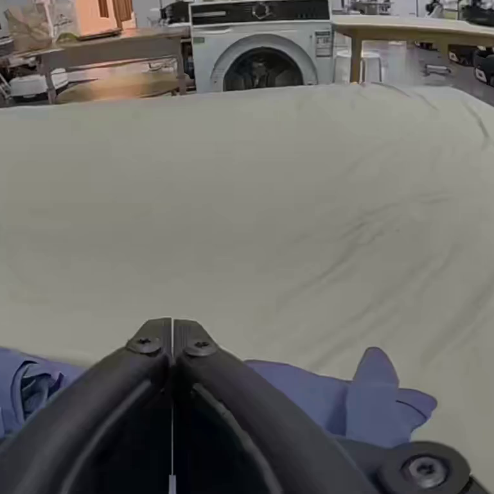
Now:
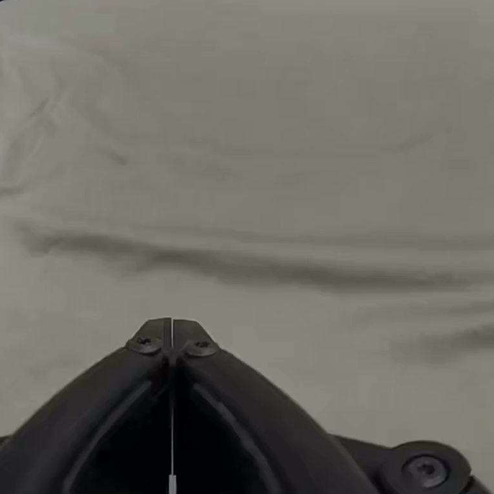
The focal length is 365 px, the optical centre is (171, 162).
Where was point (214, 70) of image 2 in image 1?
[51, 230]
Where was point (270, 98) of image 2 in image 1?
[80, 254]
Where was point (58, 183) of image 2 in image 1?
out of view
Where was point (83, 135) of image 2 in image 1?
out of view
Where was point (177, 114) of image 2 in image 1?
[19, 263]
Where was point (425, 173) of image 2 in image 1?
[164, 304]
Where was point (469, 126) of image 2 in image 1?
[214, 269]
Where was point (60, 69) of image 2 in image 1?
out of view
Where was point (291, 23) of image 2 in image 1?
[118, 190]
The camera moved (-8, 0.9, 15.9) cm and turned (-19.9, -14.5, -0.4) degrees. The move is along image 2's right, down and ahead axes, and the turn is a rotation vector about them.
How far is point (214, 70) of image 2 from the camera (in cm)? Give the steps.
In image 1: (51, 230)
Lens distortion: too large to triangulate
Estimated depth ≈ 35.2 cm
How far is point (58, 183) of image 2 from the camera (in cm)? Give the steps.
In image 1: out of view, so can't triangulate
Estimated depth ≈ 28.2 cm
